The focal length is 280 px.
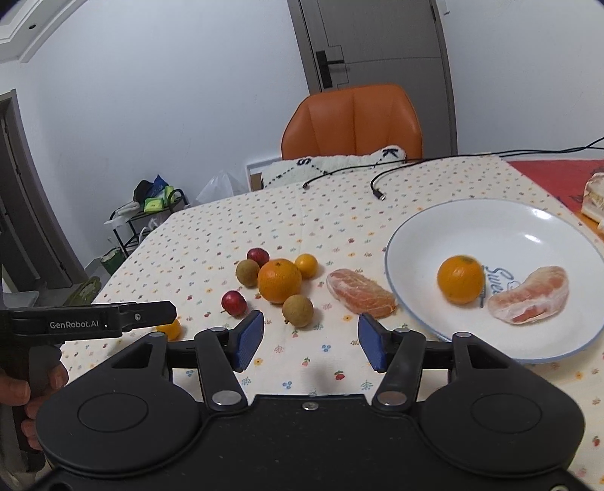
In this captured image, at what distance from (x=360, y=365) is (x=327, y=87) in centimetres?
164.0

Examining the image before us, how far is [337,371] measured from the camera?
0.612 feet

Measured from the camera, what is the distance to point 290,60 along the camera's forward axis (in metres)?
1.386

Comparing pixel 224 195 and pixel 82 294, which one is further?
pixel 82 294

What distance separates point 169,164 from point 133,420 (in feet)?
6.697

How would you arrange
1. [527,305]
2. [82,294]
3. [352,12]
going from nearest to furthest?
[527,305] → [352,12] → [82,294]

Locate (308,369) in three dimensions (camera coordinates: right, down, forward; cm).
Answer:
(-0.1, 8.7, 19.3)

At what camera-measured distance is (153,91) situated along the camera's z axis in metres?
1.451

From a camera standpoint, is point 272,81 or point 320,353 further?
point 272,81

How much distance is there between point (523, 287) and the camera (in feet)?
0.574

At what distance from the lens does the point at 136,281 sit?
14.04 inches

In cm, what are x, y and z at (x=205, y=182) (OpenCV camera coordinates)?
(-72.1, -45.9, 180.6)

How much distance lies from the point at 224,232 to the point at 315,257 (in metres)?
0.183

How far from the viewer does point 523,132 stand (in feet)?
2.778

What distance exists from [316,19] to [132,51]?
49.22 inches

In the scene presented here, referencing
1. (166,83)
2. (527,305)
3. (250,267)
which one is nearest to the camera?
(527,305)

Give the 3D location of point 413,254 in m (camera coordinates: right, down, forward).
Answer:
(0.092, 0.005, 0.241)

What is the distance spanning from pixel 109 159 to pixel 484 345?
7.844 feet

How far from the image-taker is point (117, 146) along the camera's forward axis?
1.639 m

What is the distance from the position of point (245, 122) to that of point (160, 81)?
68.8 cm

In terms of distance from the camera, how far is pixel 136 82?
1400 millimetres

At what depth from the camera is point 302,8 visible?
1.184m

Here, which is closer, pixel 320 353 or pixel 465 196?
pixel 320 353
